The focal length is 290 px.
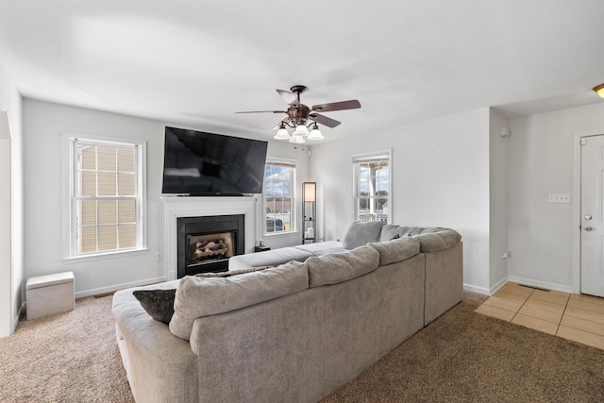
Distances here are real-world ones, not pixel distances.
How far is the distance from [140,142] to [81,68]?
5.28ft

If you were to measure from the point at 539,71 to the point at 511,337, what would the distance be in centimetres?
237

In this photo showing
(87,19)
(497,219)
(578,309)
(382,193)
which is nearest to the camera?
(87,19)

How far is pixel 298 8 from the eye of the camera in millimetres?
1688

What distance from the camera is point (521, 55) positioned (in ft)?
7.43

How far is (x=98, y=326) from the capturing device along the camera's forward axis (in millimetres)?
2814

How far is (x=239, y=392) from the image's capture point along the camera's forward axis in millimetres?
1405

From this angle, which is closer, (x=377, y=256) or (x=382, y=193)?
(x=377, y=256)

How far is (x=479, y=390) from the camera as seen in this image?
186 cm

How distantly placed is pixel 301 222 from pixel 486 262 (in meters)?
3.37

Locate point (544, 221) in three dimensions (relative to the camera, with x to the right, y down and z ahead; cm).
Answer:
(326, 27, 387)

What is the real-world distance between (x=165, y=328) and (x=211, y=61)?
2008 mm

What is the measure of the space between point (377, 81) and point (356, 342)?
2.29 m

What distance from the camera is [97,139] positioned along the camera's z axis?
370 centimetres

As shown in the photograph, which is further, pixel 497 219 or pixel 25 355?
pixel 497 219

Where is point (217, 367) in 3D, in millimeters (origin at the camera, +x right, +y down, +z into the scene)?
(-392, 771, 1333)

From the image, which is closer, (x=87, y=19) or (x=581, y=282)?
(x=87, y=19)

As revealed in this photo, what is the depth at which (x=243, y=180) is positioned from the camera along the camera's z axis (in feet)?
16.1

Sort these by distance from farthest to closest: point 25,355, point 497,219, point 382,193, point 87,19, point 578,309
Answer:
1. point 382,193
2. point 497,219
3. point 578,309
4. point 25,355
5. point 87,19

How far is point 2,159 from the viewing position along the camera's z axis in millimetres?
2586

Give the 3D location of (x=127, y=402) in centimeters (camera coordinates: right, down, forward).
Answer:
(-107, 124, 177)

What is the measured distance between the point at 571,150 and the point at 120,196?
5943 millimetres

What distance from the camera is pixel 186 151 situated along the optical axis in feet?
13.6
